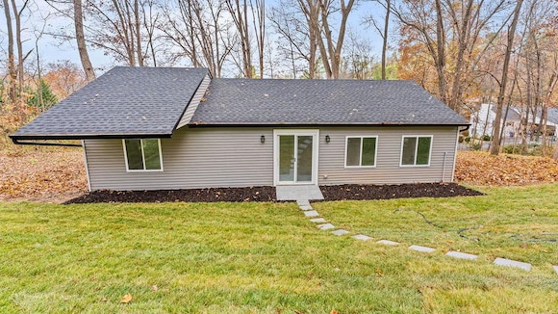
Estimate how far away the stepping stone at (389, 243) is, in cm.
397.7
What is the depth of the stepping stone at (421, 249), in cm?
368.4
